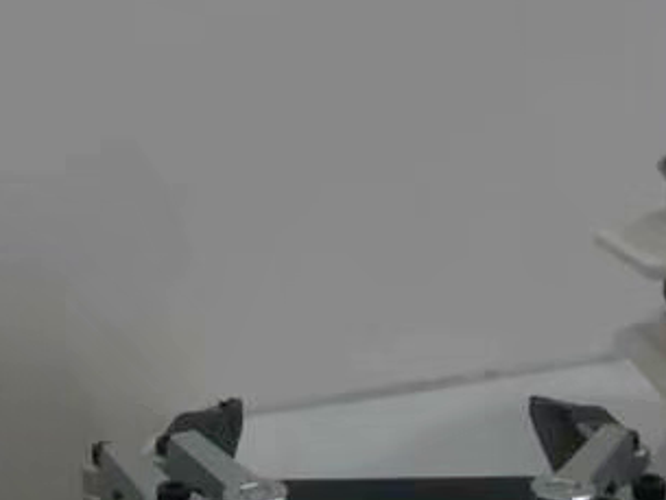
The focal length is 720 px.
pixel x=455, y=99 distance from lens (millimetres): 646
sensor-to-pixel x=407, y=293 distance (millimetres): 688
lens-to-pixel x=483, y=51 distance (millimetres): 635
direct distance pixel x=367, y=300–pixel x=455, y=99 (millimetres): 205
distance pixel x=171, y=405 to pixel x=439, y=169 (millimetres): 356
range to pixel x=367, y=300 (millimetres): 692
pixel x=407, y=293–pixel x=455, y=234 distance (millimetres): 73
